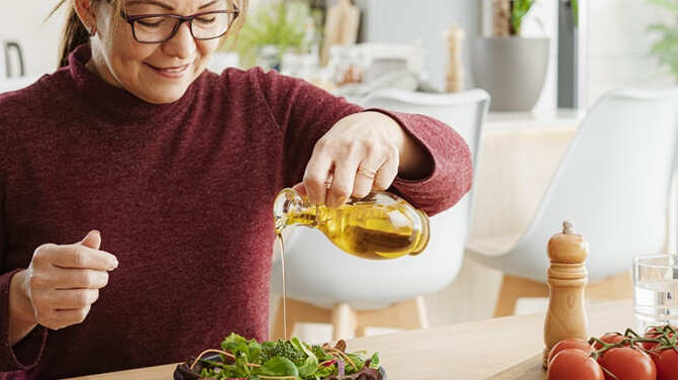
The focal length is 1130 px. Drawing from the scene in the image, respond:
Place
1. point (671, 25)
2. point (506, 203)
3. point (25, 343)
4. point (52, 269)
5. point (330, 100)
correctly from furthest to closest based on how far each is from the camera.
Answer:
point (671, 25) → point (506, 203) → point (330, 100) → point (25, 343) → point (52, 269)

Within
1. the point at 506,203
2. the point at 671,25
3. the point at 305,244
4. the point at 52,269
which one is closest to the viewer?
the point at 52,269

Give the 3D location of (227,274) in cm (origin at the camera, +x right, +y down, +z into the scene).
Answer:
(-15, 11, 152)

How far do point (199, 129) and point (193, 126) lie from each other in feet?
0.04

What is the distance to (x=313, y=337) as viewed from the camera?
3.29 m

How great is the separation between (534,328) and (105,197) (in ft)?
1.91

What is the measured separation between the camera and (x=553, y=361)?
3.51ft

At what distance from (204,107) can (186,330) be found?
12.3 inches

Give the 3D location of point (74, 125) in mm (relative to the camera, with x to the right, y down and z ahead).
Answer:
(-346, -84, 1468)

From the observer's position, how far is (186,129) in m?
1.53

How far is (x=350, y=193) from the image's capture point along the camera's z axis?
1.19m

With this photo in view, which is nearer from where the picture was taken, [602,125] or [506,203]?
[602,125]

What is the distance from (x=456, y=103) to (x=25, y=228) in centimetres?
127

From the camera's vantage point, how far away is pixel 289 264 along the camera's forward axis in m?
2.47

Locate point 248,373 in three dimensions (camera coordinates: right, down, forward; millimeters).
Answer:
(-88, 176, 1091)

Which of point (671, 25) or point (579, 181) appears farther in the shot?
point (671, 25)

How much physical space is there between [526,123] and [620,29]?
67.6 inches

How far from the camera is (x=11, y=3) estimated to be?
4.76 metres

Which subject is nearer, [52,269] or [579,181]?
[52,269]

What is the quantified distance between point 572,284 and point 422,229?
18 cm

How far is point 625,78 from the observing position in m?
4.65

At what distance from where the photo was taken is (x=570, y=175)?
107 inches

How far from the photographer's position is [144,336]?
145 centimetres
